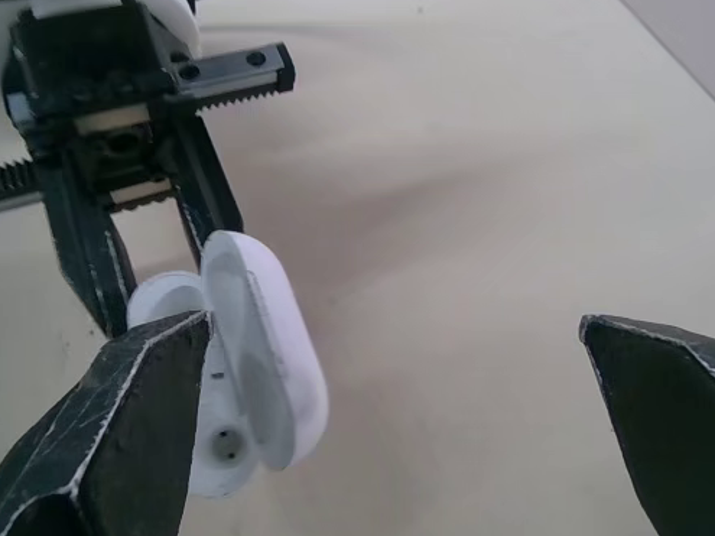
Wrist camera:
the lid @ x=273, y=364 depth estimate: 11cm
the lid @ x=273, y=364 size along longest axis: 5cm
